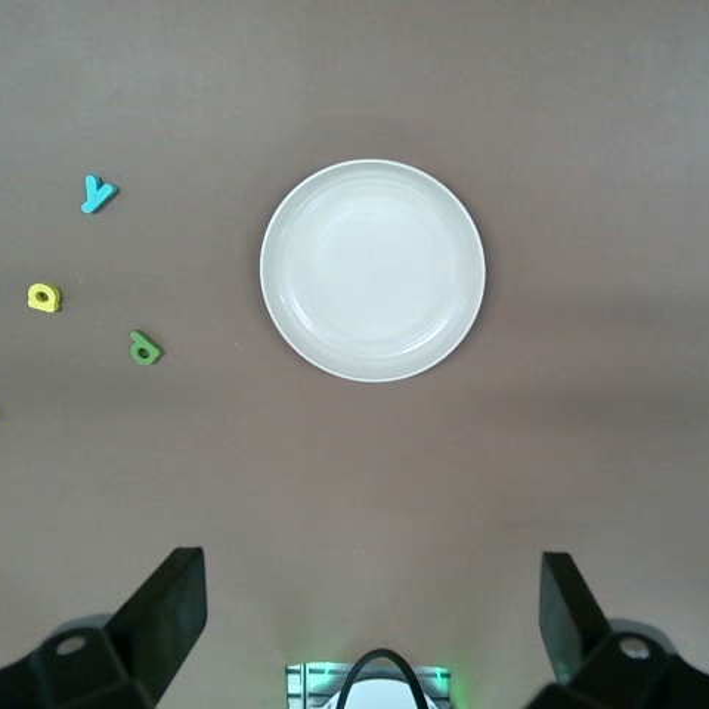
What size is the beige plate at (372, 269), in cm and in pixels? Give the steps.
Actual size ≈ 19.9 cm
Edges: (260, 271), (485, 271)
Apparent size = 485 − 260 = 225 px
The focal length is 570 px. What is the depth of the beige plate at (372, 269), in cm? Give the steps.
Depth = focal length × actual size ÷ apparent size = 570 × 19.9 ÷ 225 = 50.4 cm
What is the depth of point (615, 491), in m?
0.606
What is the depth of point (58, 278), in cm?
52.6
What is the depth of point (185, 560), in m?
0.139
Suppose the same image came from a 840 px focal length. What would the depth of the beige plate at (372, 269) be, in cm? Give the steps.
Depth = focal length × actual size ÷ apparent size = 840 × 19.9 ÷ 225 = 74.3 cm
